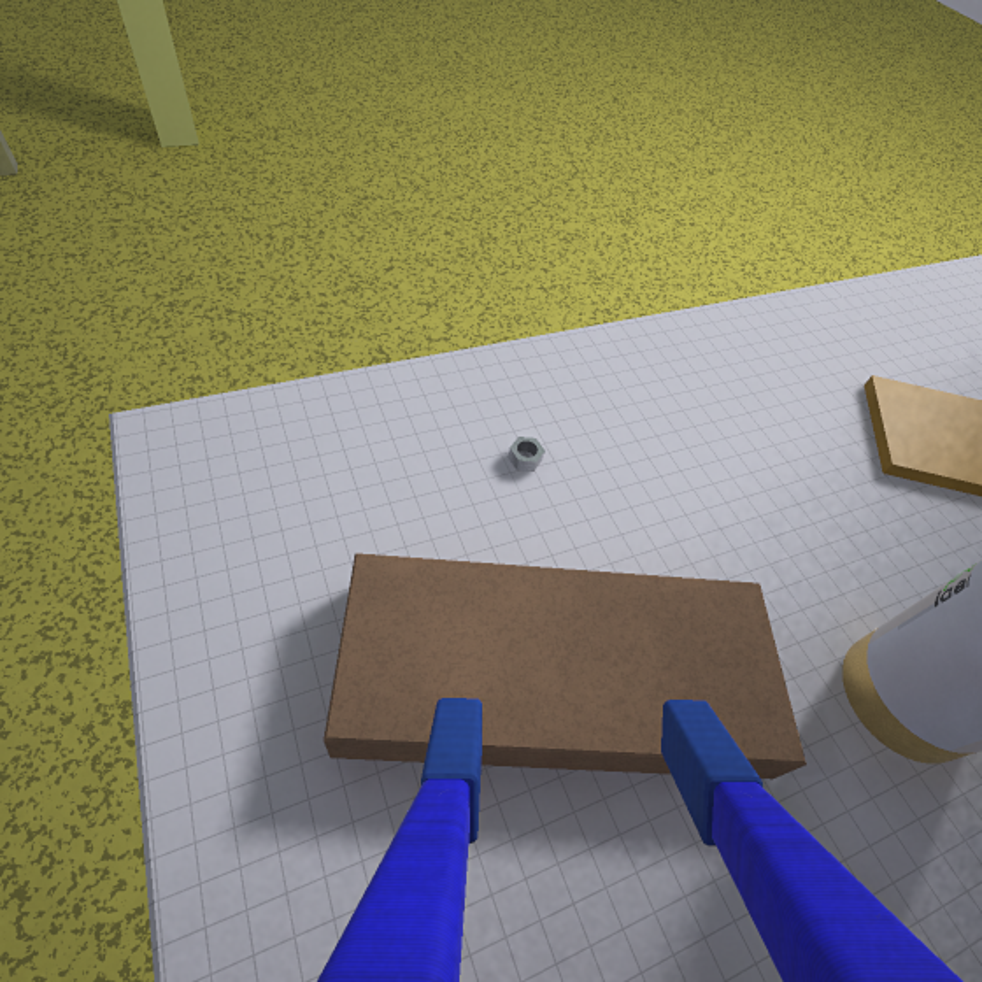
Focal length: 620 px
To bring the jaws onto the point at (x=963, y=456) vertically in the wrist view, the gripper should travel 3.8 cm up.
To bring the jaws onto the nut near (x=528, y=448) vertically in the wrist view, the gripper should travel 4.4 cm up.
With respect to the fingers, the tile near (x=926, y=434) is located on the right.
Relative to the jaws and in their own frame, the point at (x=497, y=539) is 1.5 cm left, 1.1 cm up and 12.0 cm forward.
